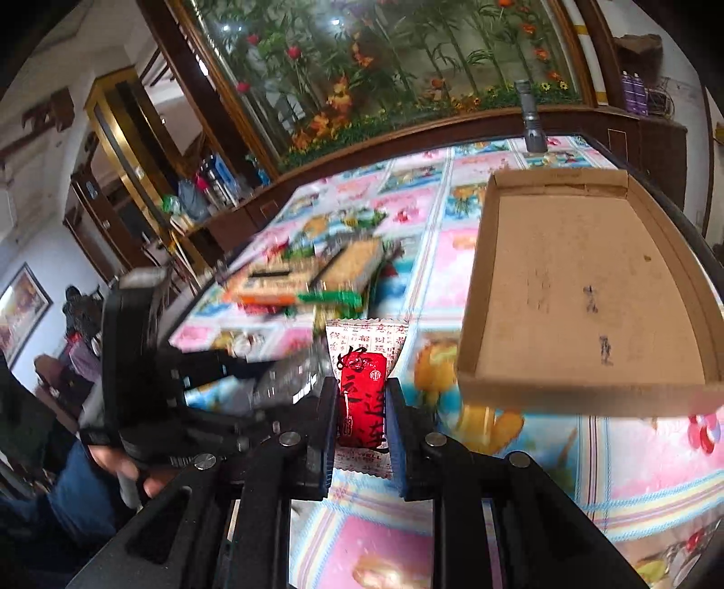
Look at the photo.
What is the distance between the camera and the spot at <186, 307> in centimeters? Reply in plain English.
Measured from the camera, the spot at <186, 307> is 51.3 centimetres away.

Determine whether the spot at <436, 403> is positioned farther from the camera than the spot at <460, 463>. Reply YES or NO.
YES

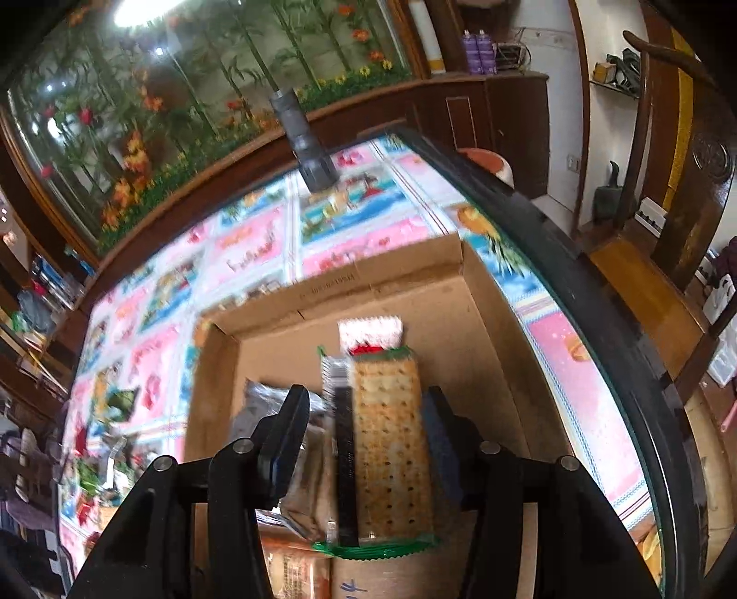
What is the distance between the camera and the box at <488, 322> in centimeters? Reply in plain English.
Measured from the camera, the box at <488, 322> is 16.6 centimetres away.

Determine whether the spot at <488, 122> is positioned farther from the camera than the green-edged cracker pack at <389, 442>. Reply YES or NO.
YES

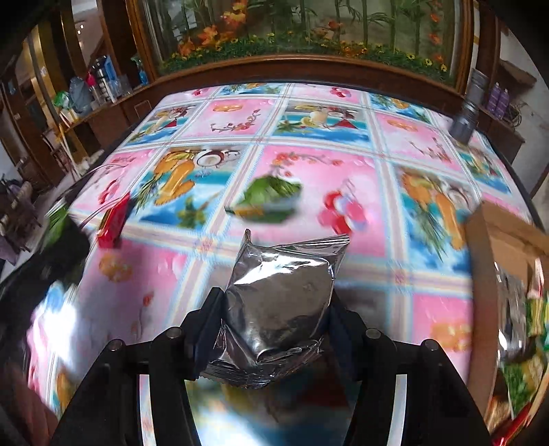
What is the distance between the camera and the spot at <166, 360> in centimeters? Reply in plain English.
Measured from the camera, the spot at <166, 360> is 5.5 centimetres away.

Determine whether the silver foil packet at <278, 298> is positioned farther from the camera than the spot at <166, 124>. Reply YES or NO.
NO

